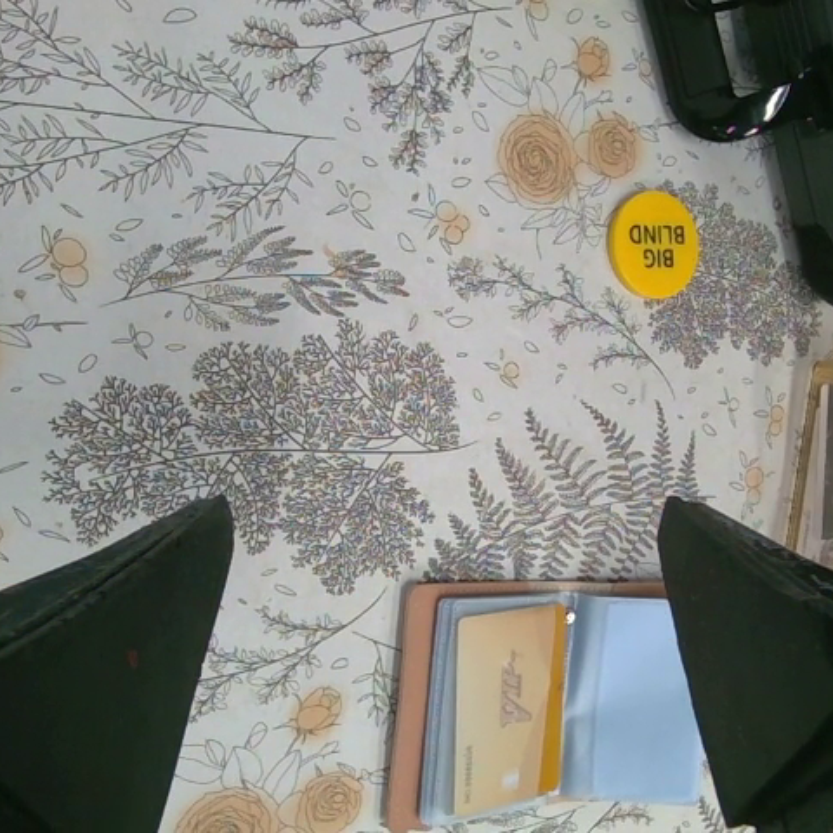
Centering the tool tip on the card at pixel (509, 642) calls for a sideways translation of 2.3 cm to the right.
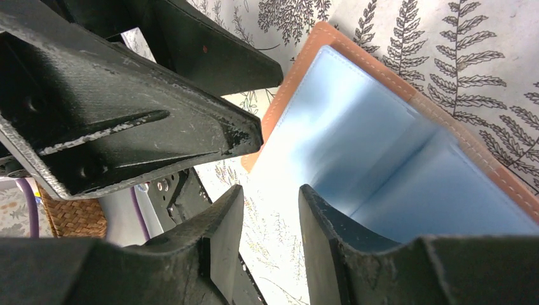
Centering the tool tip on the wallet calls for a sideways translation of 4.3 cm to the right.
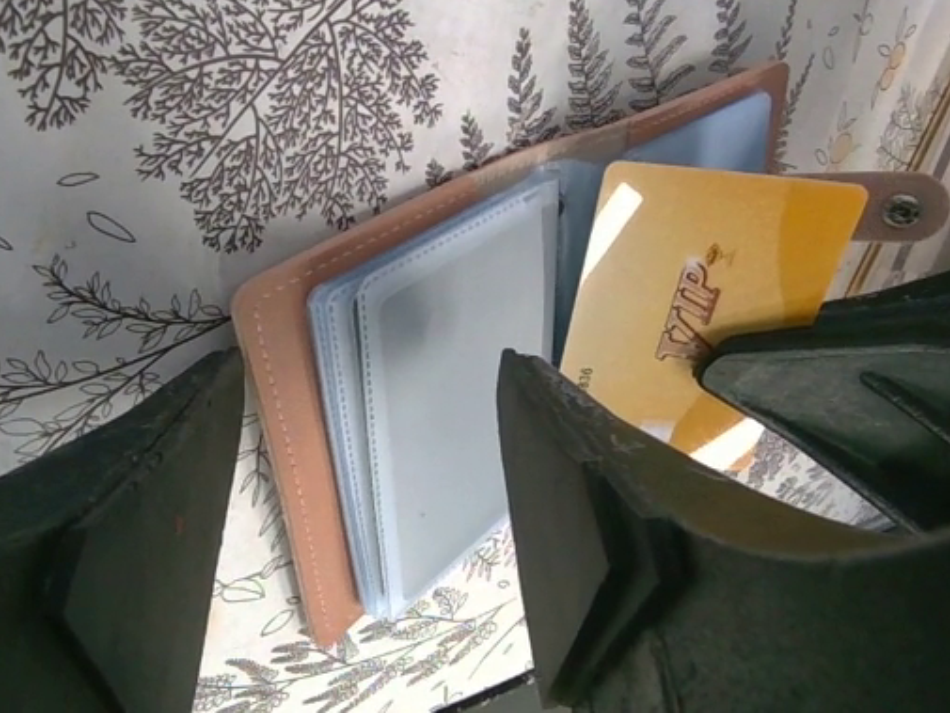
Centering the tool tip on the orange-yellow credit card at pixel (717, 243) calls for a sideways translation of 7.5 cm to the right.
